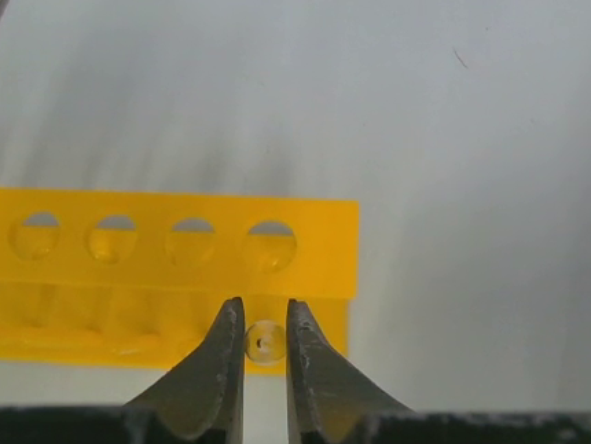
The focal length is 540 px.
Question: Which one is more in the foreground, the spot at (462,114) or the spot at (180,419)? Tell me briefly.
Answer: That would be the spot at (180,419).

Question: what depth is the spot at (455,147) at
Report lengths in inches. Tell me briefly.
Answer: It's 12 inches away.

Question: distance camera the spot at (83,364)
Report lengths in inches. Tell me briefly.
Answer: I'd estimate 11 inches.

Question: Distance of the spot at (509,312) from the lens? Report lengths in inches. Tell me briefly.
Answer: It's roughly 12 inches from the lens.

Question: What's the distance to the spot at (62,168) from the camera position? Report lengths in inches. Tell me briefly.
Answer: Roughly 12 inches.

